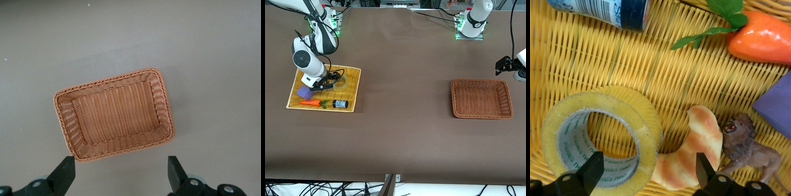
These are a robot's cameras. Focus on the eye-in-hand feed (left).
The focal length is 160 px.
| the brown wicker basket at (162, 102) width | 243 mm |
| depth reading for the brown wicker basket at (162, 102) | 498 mm |
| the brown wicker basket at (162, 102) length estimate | 344 mm |
